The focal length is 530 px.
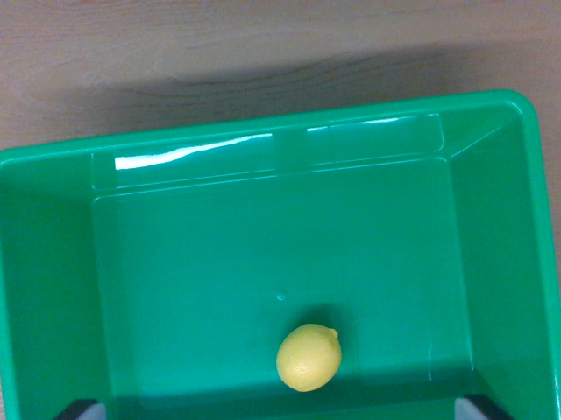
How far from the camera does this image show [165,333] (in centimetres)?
51.7

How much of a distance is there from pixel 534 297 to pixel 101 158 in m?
0.34

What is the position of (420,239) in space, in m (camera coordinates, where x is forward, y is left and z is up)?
(0.507, -0.128, -0.022)

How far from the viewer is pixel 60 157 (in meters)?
0.39

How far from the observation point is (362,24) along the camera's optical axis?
51.2 cm

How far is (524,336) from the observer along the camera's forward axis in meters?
0.41

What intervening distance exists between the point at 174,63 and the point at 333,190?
7.73 inches

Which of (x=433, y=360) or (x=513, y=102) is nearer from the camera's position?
(x=513, y=102)

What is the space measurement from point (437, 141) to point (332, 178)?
0.334 feet

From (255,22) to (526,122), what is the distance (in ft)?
0.88

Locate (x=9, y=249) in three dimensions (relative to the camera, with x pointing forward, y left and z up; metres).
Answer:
(0.399, 0.203, -0.025)

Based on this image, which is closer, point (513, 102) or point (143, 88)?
point (513, 102)

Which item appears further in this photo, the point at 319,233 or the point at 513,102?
the point at 319,233

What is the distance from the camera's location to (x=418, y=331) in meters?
0.51

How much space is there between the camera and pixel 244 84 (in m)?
0.52

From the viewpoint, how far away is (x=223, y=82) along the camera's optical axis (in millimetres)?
518

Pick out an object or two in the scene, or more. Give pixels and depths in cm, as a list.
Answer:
- green bin [491, 262]: 45.2 cm
- wooden desk [175, 44]: 51.9 cm

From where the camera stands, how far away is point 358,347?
0.51 m
